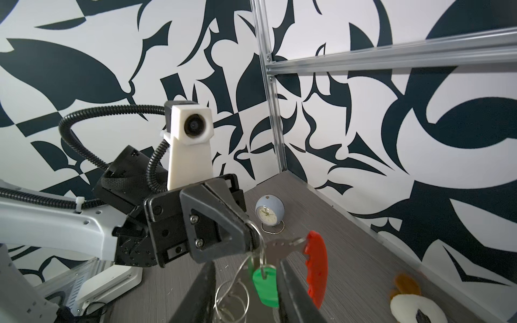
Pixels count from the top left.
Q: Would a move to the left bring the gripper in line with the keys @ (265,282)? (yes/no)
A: No
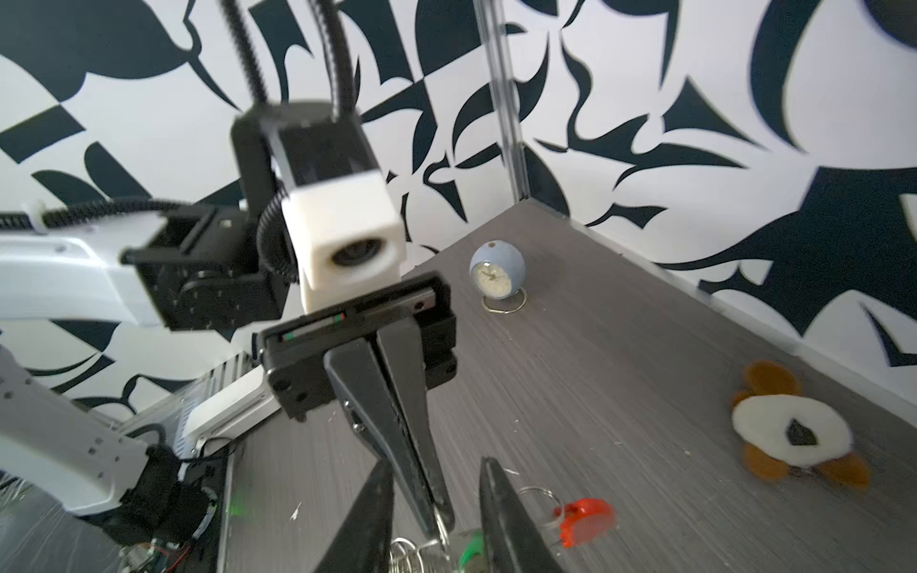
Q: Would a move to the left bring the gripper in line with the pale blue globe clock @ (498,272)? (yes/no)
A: No
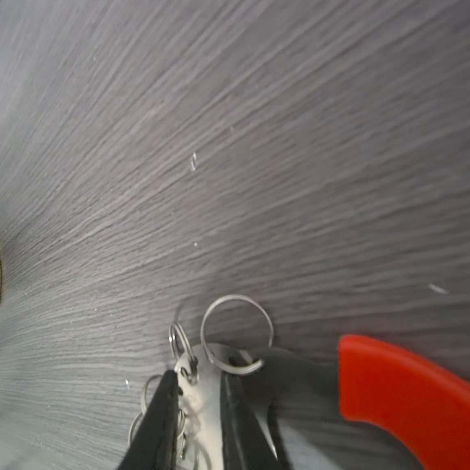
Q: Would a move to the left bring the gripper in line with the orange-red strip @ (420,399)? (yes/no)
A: No
